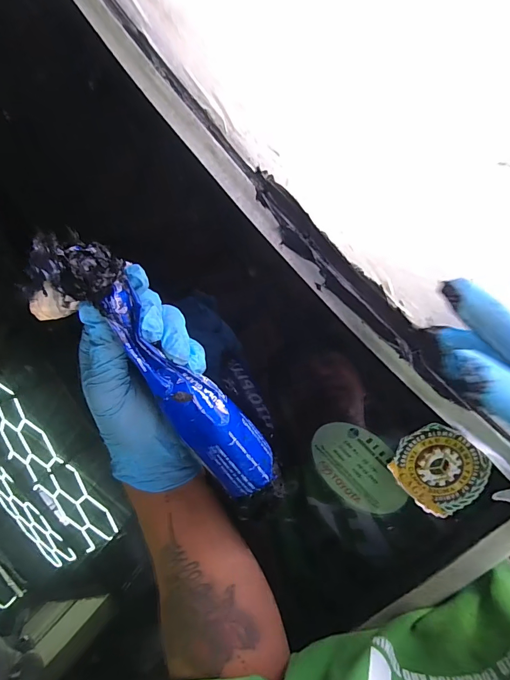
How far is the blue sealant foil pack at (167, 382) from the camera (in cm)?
23.2
